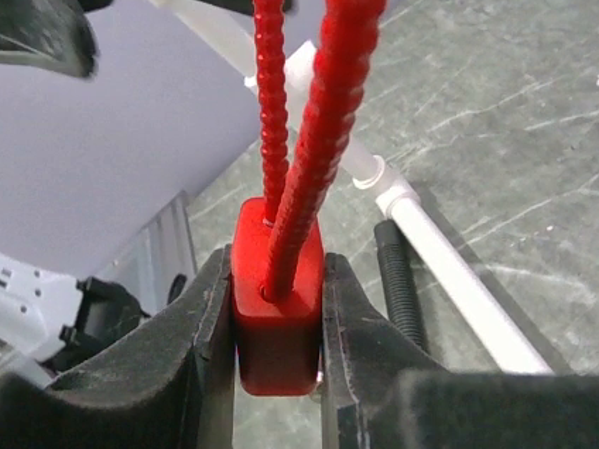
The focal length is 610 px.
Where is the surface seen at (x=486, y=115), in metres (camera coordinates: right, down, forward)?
(0.168, -0.098, 0.543)

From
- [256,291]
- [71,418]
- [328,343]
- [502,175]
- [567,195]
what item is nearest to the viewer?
[71,418]

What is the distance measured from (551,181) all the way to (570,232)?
0.05 m

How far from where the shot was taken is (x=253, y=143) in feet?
2.72

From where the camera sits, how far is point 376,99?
66.8 centimetres

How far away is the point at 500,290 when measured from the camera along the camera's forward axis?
0.44m

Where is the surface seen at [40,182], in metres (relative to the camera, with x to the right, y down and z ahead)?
(-0.333, -0.054, 0.789)

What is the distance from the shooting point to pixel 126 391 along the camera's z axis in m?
0.07

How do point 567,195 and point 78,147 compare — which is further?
point 78,147

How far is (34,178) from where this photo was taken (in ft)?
2.57

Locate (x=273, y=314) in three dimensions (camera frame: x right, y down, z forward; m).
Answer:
(-0.005, 0.017, 0.117)

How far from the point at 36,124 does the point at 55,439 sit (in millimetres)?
772

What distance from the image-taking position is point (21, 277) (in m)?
0.52

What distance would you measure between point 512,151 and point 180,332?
456 millimetres

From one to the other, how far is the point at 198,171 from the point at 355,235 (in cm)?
33.0

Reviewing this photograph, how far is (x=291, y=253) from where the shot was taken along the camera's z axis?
0.338 ft

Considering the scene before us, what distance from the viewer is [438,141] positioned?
0.57m

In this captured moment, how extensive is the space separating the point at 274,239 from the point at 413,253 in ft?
1.40

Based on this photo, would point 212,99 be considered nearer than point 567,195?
No

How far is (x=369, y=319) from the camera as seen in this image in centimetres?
10.1

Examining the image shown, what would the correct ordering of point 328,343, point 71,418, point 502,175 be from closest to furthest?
point 71,418 → point 328,343 → point 502,175

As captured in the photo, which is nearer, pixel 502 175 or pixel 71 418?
pixel 71 418

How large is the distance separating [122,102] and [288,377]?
26.96 inches
